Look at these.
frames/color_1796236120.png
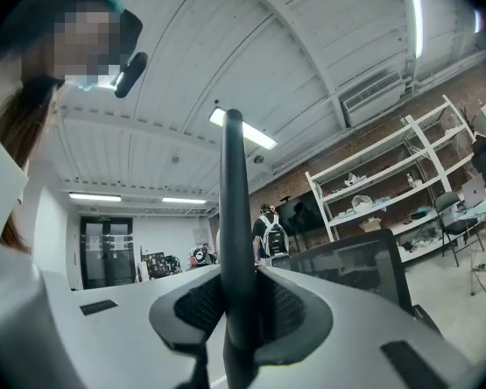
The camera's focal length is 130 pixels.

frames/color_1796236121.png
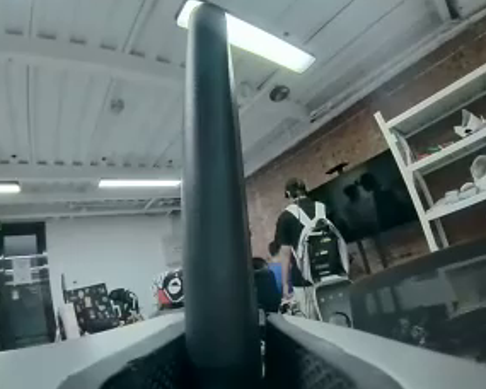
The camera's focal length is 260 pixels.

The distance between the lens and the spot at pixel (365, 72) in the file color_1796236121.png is 3.01 m.
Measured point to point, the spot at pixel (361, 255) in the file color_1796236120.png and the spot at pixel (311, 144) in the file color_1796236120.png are 3.30 m apart.
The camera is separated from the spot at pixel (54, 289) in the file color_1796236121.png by 3.94 m.
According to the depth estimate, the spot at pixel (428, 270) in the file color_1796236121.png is 0.52 m from the camera.
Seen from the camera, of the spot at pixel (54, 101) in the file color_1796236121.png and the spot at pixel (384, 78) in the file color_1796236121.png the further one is the spot at pixel (384, 78) in the file color_1796236121.png.
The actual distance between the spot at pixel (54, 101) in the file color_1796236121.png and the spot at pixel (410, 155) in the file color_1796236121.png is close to 3.64 m.
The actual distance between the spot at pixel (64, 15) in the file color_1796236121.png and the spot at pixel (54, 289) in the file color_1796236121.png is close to 4.53 m.
